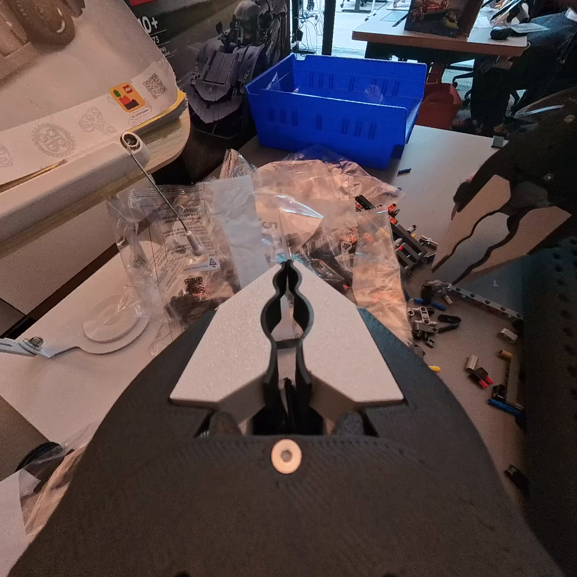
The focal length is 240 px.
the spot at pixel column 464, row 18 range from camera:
105 centimetres
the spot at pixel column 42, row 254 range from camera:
36 centimetres
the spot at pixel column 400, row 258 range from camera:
31 centimetres
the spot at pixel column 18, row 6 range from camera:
14 centimetres
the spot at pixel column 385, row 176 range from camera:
44 centimetres
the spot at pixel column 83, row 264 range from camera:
34 centimetres
